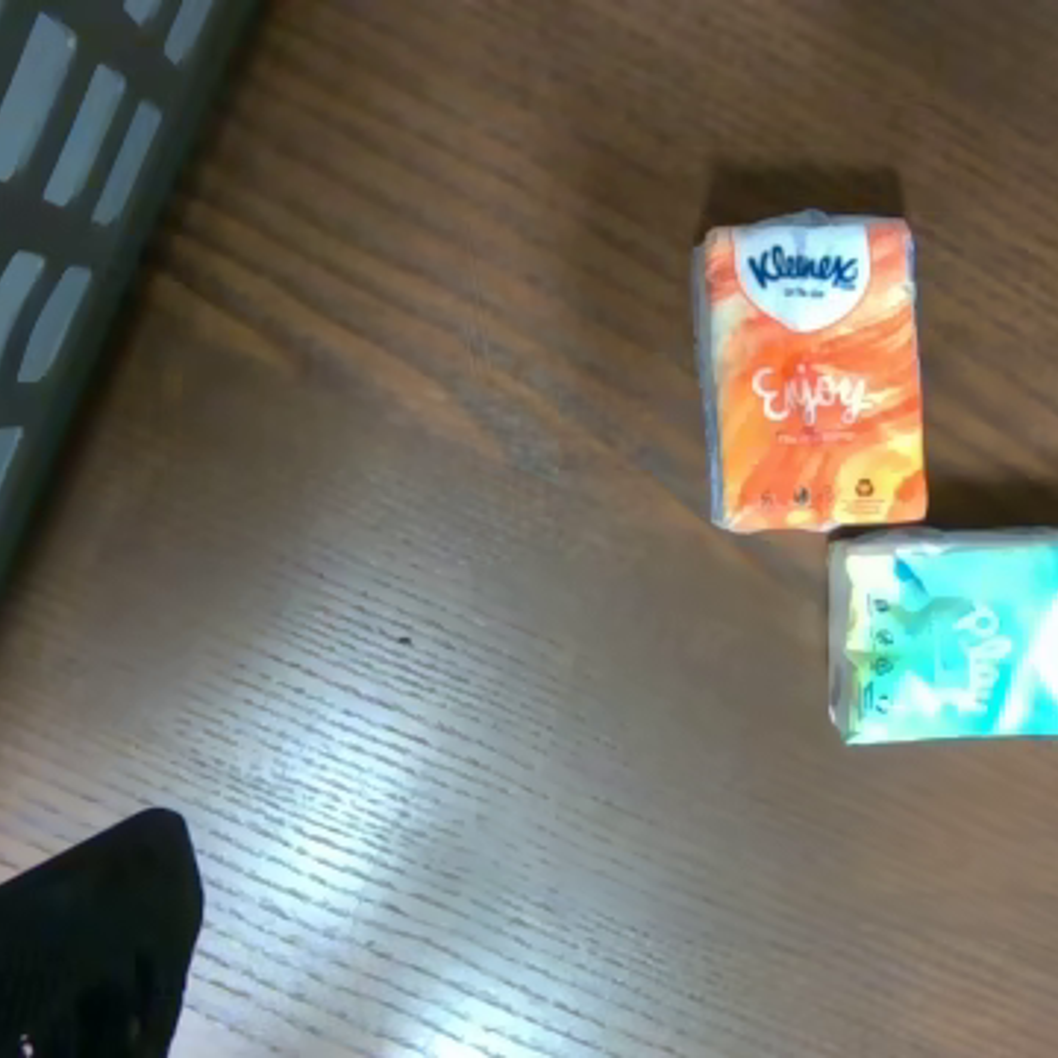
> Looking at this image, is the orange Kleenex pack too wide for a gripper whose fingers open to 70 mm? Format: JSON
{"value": false}
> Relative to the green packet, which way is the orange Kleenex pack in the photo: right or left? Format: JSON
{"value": "left"}
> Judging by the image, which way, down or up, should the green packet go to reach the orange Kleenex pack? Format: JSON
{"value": "up"}
